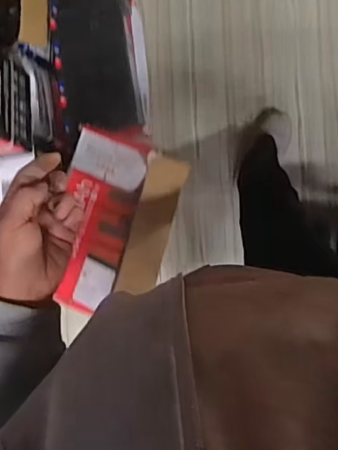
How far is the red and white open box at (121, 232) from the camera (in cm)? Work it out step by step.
Opposite edges: (137, 135), (84, 314)
Actual size: about 40.8 cm
Size in pixels = sqrt((137 - 84)^2 + (314 - 135)^2) = 187 px
Focal length: about 470 px
Distance from the camera = focal length * actual size / size in pixels = 470 * 40.8 / 187 = 102.5 cm
